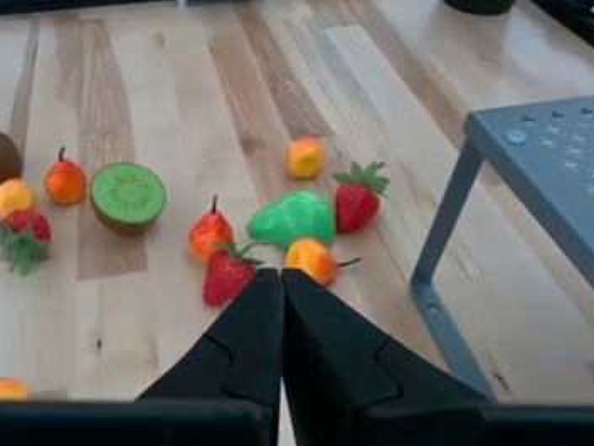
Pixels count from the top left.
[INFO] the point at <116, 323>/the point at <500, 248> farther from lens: The point at <500, 248>.
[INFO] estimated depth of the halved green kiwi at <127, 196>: 35.9 cm.
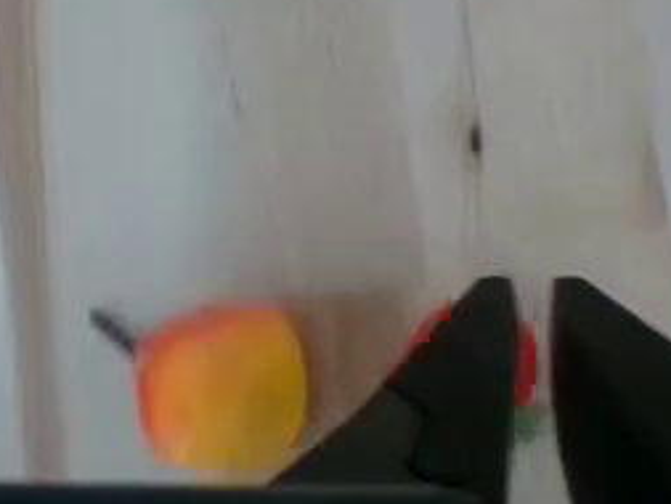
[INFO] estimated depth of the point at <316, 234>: 17.1 cm.
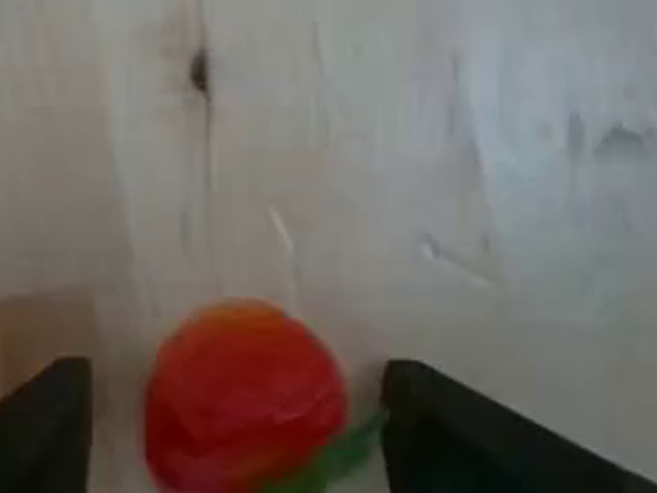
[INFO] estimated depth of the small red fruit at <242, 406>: 10.2 cm.
